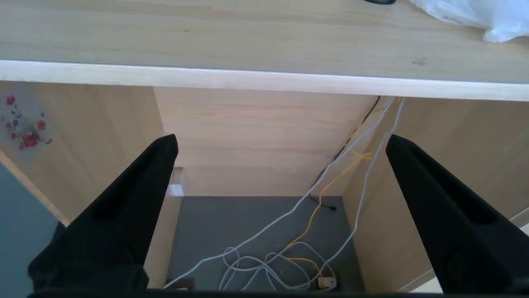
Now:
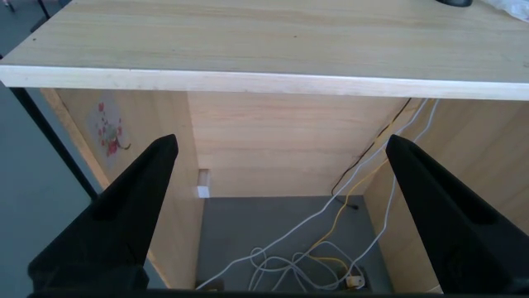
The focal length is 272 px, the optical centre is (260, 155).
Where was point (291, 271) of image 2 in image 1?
[263, 270]
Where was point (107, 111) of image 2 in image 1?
[20, 104]
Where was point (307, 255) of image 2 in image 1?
[281, 255]
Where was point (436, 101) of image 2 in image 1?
[402, 100]
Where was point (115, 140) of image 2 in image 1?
[32, 134]
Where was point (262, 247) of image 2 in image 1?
[234, 246]
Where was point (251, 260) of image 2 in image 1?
[224, 259]
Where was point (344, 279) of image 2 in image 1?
[315, 279]
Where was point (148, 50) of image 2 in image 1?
[32, 42]
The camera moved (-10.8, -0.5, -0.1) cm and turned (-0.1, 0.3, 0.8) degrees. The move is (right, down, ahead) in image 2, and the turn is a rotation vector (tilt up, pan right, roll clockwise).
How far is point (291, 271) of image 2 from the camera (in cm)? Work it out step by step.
In image 1: (263, 270)
Lens distortion: small
With the camera's turn undone = (263, 270) rotated by (0.1, -0.3, -0.8) degrees = (263, 269)
Parallax in x = 263 - 291 = -28 px
Pixels from centre = 263 - 260 = 3 px
Depth = (focal length * move right - pixels from centre * move ahead) / parallax = (272 * (-10.8) - 3 * (-0.1)) / (-28) = (-2937.6 - (-0.3)) / (-28) = -2937.3 / (-28) = 104.9 cm
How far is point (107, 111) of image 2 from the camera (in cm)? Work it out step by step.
In image 1: (20, 104)
Lens distortion: small
With the camera's turn undone = (20, 104) rotated by (0.1, -0.3, -0.8) degrees = (17, 107)
Parallax in x = 17 - 107 = -90 px
Pixels from centre = 17 - 260 = -243 px
Depth = (focal length * move right - pixels from centre * move ahead) / parallax = (272 * (-10.8) - (-243) * (-0.1)) / (-90) = (-2937.6 - 24.3) / (-90) = -2961.9 / (-90) = 32.9 cm
